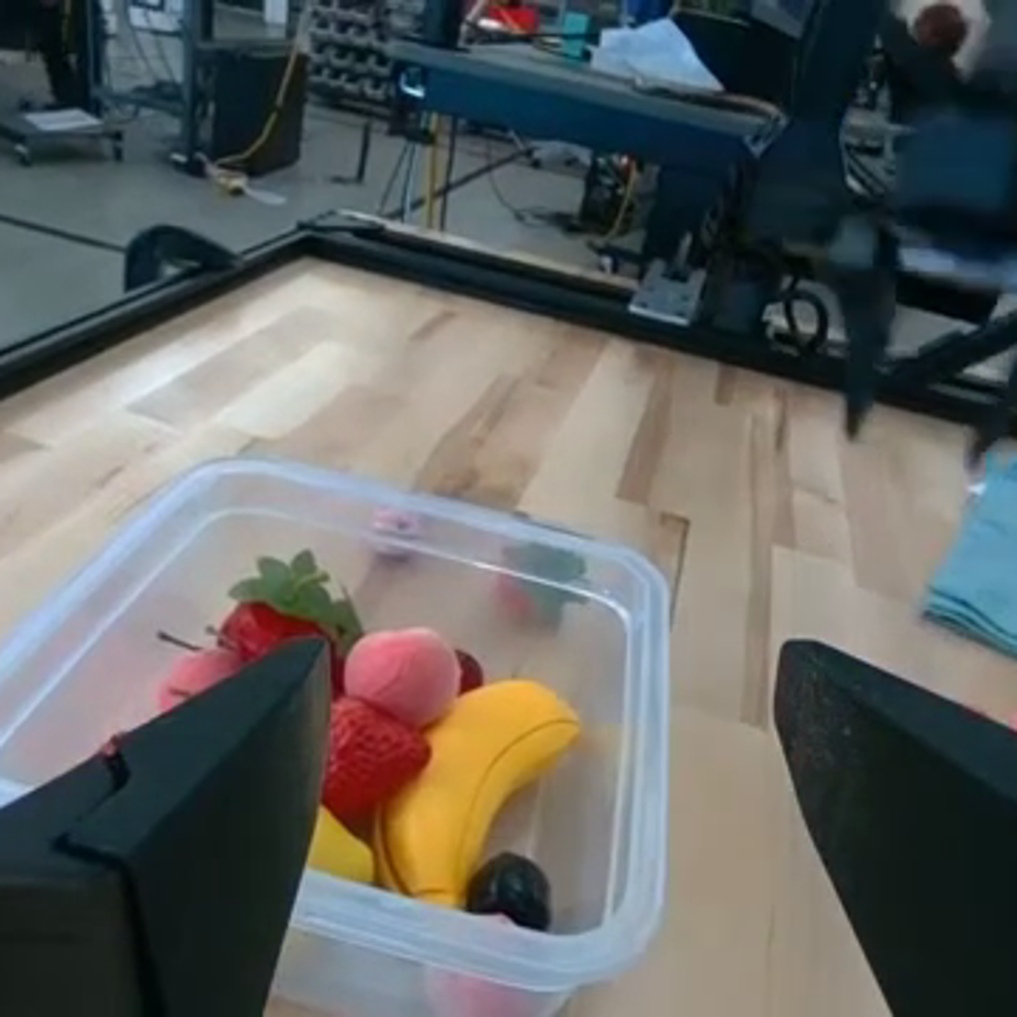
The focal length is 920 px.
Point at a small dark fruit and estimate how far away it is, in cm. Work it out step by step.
Position in the image: (509, 891)
Edges: (472, 877), (548, 899)
Apparent size = √((548 - 472)² + (899 - 877)²) = 79 px
Physical size ≈ 2.4 cm
Depth = focal length · physical size / apparent size = 920 · 2.4 / 79 = 27.9 cm
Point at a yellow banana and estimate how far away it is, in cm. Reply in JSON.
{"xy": [473, 792], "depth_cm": 28.8}
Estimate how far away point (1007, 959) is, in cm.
6.8
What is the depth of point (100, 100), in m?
4.350
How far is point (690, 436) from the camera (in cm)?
60.8
